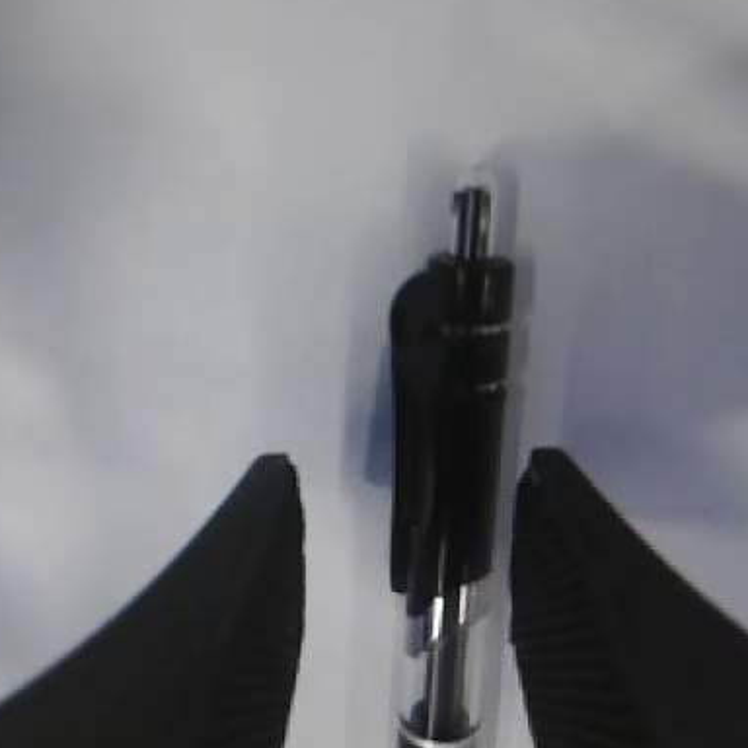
How far the fingers are from the pen seen at column 452, row 310? Roughly is fine. -> 22 millimetres
